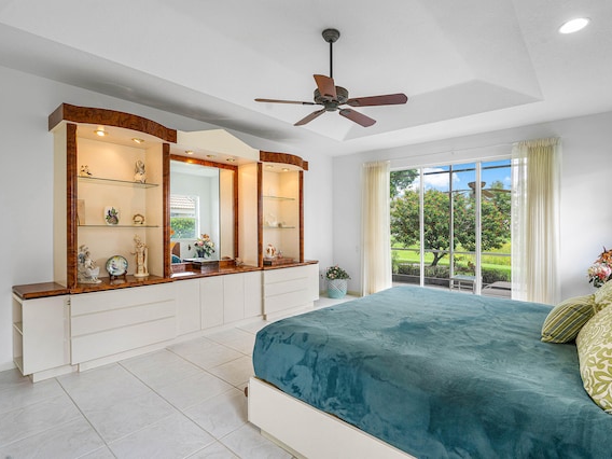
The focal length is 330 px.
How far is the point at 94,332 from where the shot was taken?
3.23 m

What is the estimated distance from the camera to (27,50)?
288 centimetres

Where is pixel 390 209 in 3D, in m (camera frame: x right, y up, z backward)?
(1.58, 0.37, -6.14)

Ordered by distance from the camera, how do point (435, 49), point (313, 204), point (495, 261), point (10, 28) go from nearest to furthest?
point (10, 28)
point (435, 49)
point (495, 261)
point (313, 204)

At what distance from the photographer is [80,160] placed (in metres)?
3.61

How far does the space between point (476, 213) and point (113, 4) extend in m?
5.10

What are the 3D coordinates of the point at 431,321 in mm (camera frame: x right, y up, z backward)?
(883, -647, -2303)

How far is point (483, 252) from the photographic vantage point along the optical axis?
514cm

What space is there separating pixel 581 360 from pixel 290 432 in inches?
60.6

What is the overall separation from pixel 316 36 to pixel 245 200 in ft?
8.32

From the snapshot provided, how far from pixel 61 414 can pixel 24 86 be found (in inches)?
116

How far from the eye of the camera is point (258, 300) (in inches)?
186

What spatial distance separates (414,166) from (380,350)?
14.9ft

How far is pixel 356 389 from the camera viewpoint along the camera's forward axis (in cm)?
164

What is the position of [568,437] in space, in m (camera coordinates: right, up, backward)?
(0.88, -0.70, -1.08)

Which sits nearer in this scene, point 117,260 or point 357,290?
point 117,260

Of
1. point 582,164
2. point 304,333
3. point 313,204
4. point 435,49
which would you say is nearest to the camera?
point 304,333

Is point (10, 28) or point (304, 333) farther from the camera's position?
point (10, 28)

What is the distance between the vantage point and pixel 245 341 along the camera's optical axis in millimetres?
3965

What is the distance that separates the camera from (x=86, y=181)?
3.65m

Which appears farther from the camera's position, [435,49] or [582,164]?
[582,164]

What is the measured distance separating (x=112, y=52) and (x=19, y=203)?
167 cm

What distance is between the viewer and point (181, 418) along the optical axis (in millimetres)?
2406
